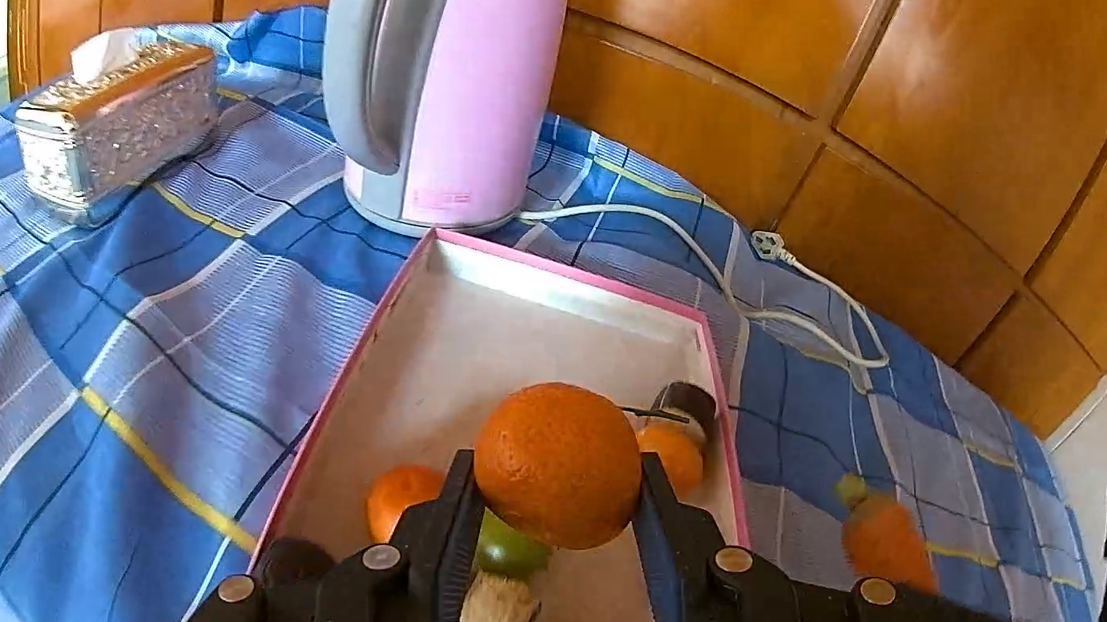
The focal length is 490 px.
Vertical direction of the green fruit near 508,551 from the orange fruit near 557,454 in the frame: down
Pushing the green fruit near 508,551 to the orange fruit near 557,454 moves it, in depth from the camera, closer
